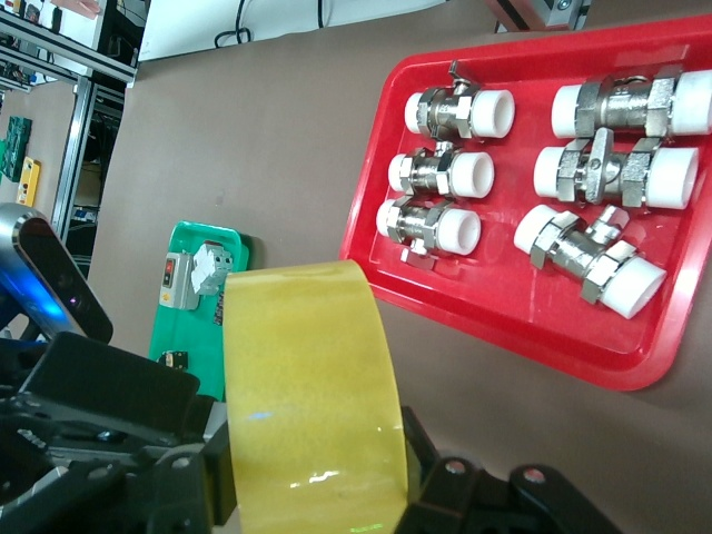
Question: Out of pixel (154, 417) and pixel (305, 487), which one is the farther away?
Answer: Pixel (154, 417) is the more distant one.

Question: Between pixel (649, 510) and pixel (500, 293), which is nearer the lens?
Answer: Pixel (649, 510) is nearer the lens.

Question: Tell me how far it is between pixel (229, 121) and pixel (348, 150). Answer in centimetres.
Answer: ~34 centimeters

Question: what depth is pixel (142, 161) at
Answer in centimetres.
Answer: I'd say 106 centimeters.

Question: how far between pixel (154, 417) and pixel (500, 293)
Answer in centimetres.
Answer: 31 centimeters

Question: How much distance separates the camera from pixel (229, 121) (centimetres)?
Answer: Roughly 78 centimeters.

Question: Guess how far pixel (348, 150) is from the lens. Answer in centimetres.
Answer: That's 55 centimeters.

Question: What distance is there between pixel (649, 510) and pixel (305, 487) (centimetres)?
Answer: I'd say 30 centimeters.

